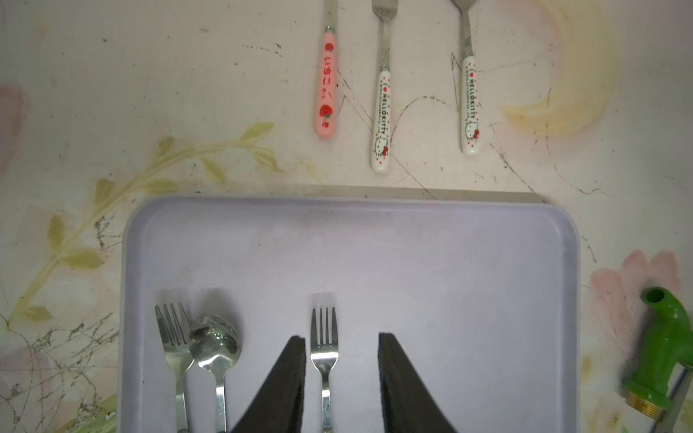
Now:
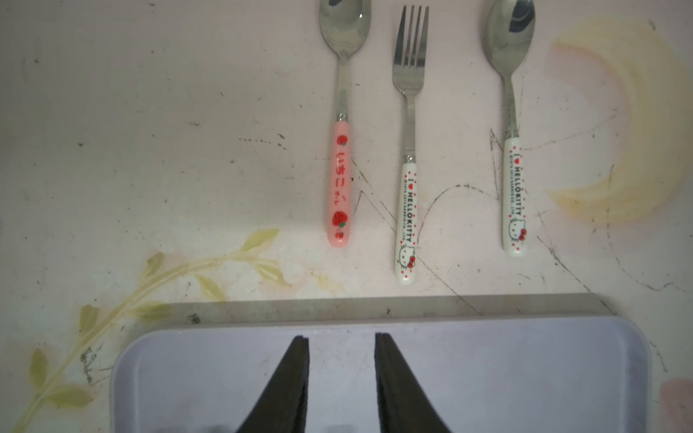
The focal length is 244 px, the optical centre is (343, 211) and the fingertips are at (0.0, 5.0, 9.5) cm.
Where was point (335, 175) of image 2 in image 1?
[322, 75]
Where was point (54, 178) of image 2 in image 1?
[79, 66]
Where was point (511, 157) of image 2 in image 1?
[467, 72]
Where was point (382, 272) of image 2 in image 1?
[361, 165]
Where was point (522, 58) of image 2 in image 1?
out of view
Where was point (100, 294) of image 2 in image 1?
[115, 170]
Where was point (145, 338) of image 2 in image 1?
[155, 204]
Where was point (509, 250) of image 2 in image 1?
[466, 150]
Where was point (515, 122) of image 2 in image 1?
[471, 47]
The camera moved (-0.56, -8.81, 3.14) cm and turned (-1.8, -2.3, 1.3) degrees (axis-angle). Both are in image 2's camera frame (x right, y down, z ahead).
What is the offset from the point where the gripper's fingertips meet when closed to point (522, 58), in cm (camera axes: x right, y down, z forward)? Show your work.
In image 1: out of view, so can't triangulate
Depth ≈ 18.1 cm
Right of the camera ≈ 13.4 cm
Down from the camera ≈ -10.7 cm
From the fingertips = (right, down, depth) - fingertips = (13.4, -10.7, 18.1) - (0.0, 5.0, 9.5) = (13.4, -15.7, 8.6) cm
Would the fingertips close on that exact spot? no
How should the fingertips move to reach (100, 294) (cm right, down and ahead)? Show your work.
In image 1: (115, 170)
Lens distortion: small
Without the rotation = (115, 170) rotated by (1.8, 2.3, -1.3) degrees = (131, 169)
Disparity in y = 169 - 294 = -125 px
Pixels from centre = 169 - 211 = -42 px
Depth = (focal length * move down - pixels from centre * move ahead) / disparity = (244 * (-8.81) - (-42) * 3.14) / (-125) = (-2149.64 - (-131.88)) / (-125) = -2017.76 / (-125) = 16.1 cm
Right of the camera ≈ -16.1 cm
Down from the camera ≈ 5.2 cm
From the fingertips = (right, down, depth) - fingertips = (-16.1, 5.2, 16.1) - (0.0, 5.0, 9.5) = (-16.1, 0.2, 6.6) cm
Would the fingertips close on that exact spot? no
